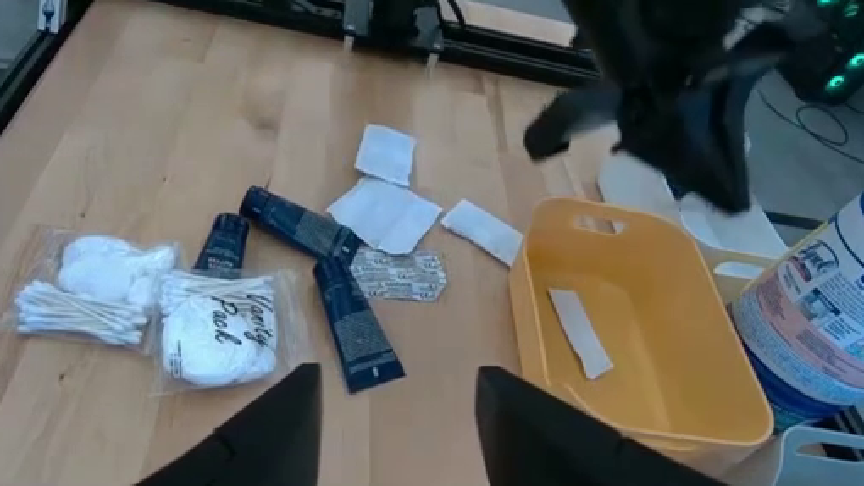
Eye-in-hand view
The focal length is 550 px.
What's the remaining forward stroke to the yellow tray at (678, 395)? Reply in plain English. Along the tool axis, the yellow tray at (678, 395) sits beyond the tool tip by 27.4 centimetres.
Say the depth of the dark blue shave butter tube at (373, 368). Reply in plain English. Seen from the camera, the dark blue shave butter tube at (373, 368) lies at a depth of 40.0 centimetres.
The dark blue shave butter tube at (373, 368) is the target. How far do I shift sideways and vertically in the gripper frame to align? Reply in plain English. In the end effector's frame, pointing the fingers straight at the dark blue shave butter tube at (373, 368) calls for a shift of 0.4 centimetres right and 13.4 centimetres down.
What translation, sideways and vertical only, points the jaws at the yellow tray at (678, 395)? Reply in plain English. The lateral and vertical move bringing the gripper in line with the yellow tray at (678, 395) is 24.1 centimetres right and 16.5 centimetres down.
